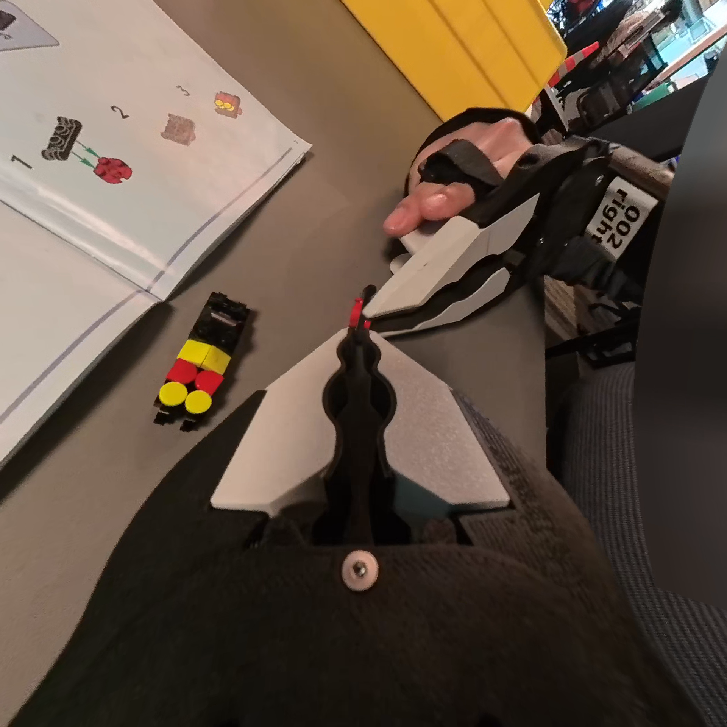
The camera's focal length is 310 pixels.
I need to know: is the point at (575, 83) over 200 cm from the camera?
Yes
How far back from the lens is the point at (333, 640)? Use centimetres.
4.3 cm
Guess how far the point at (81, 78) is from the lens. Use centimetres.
11.6 cm
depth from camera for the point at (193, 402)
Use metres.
0.105 m
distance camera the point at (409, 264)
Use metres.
0.145 m
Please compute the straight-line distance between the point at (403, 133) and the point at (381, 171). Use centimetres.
6.8 cm
